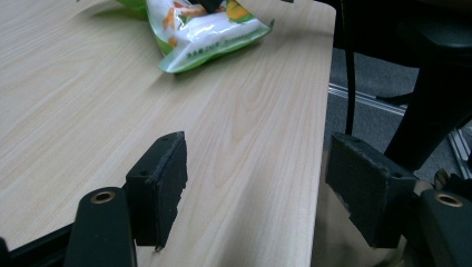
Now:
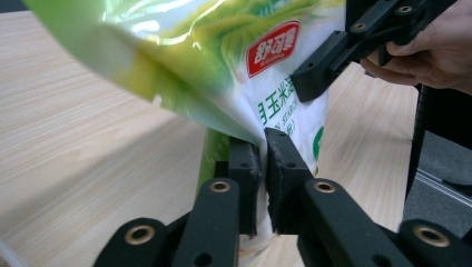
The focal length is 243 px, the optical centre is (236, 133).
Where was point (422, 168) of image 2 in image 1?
[359, 90]
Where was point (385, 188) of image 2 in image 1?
[305, 117]
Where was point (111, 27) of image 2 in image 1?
out of view
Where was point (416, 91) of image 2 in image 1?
[334, 10]
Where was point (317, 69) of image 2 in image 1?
out of view
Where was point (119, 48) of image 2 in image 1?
out of view
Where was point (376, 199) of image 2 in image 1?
[296, 131]
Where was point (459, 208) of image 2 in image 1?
[390, 118]
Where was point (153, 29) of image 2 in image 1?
out of view
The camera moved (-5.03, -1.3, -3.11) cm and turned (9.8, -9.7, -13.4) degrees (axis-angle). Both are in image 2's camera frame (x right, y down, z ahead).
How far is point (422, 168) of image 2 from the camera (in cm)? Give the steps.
Match in image 1: (359, 90)
Lens distortion: small
With the camera's turn undone = (359, 90) rotated by (-9.8, 9.7, 13.4) degrees = (417, 167)
Parallax in x = 417 - 422 = -5 px, too small to triangulate
Estimated depth ≈ 121.0 cm
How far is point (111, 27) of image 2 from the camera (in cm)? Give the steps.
Match in image 1: out of view, so can't triangulate
Estimated depth ≈ 6.4 cm
